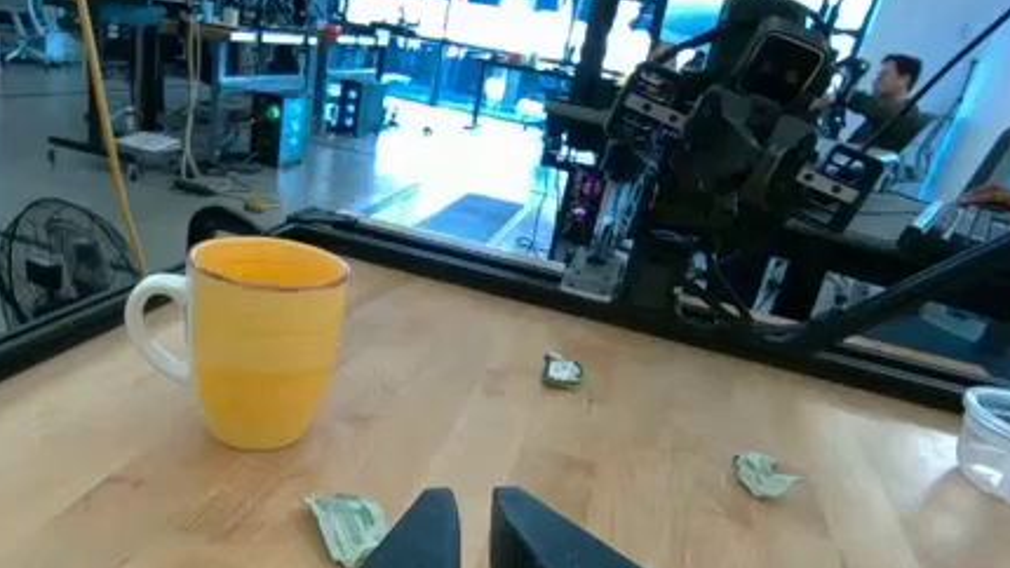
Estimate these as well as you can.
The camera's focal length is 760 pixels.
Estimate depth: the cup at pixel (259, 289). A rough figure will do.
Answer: ~38 cm.
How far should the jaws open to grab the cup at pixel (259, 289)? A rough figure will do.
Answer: ~12 cm.
